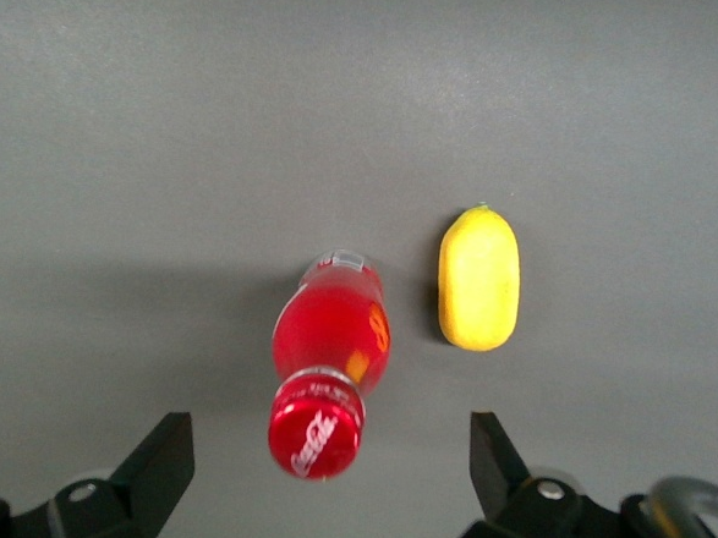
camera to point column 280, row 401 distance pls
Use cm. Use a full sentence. Point column 280, row 401 lies at roughly 13.7 cm from the camera.
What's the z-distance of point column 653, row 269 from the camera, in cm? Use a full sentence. Seen from the camera, point column 653, row 269 lies at a depth of 31.7 cm.
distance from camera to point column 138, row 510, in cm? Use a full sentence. Judging by eye, point column 138, row 510 is 10.8 cm from the camera.
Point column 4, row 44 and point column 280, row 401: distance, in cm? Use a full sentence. Point column 4, row 44 and point column 280, row 401 sit about 30.2 cm from each other.
